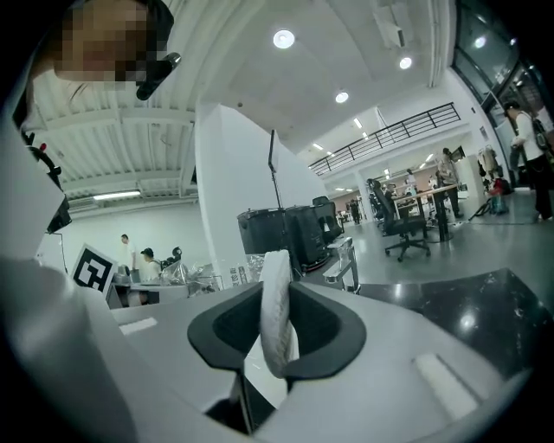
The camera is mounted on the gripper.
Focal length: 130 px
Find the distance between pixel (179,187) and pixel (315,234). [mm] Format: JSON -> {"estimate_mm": 3338}
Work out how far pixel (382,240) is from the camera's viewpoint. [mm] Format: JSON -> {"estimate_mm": 2237}
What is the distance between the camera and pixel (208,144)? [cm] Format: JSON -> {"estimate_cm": 98.9}
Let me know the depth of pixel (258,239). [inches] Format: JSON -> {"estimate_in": 52.8}
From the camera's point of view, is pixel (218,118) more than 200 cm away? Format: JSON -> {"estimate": false}
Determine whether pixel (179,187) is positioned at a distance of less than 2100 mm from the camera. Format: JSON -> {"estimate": false}
